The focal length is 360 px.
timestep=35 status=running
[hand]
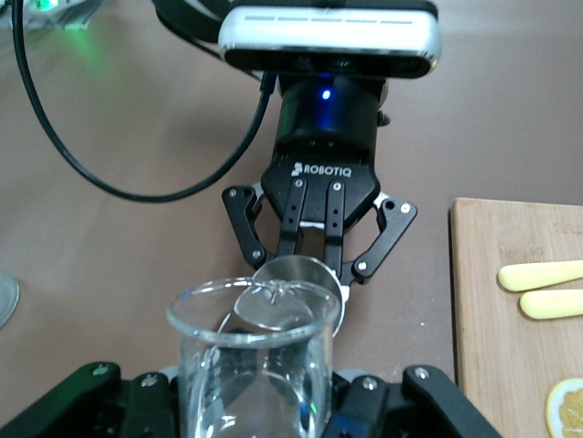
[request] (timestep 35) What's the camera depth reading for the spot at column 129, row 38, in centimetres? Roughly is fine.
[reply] 59 cm
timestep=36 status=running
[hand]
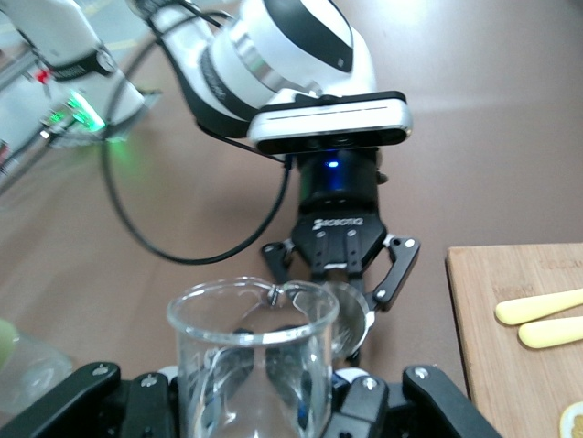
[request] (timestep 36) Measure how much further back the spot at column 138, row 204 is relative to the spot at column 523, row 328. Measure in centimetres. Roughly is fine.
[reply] 28 cm
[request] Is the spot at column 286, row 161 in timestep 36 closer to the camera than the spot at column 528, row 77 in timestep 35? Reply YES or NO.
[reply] YES
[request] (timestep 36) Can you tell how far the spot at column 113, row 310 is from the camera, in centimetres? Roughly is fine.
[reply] 46 cm
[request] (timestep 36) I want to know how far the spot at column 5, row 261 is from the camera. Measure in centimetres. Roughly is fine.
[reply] 57 cm
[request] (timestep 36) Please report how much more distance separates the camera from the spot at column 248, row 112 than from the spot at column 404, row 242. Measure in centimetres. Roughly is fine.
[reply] 6 cm
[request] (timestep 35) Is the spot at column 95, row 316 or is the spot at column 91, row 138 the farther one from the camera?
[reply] The spot at column 91, row 138
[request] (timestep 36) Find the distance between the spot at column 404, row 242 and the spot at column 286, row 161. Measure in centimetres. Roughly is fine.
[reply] 12 cm
